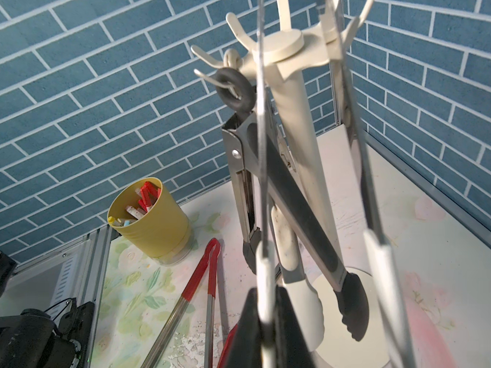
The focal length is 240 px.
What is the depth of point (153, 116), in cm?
58.1
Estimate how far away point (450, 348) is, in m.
0.336
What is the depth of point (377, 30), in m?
0.490
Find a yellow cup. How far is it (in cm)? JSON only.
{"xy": [160, 234], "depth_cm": 48.9}
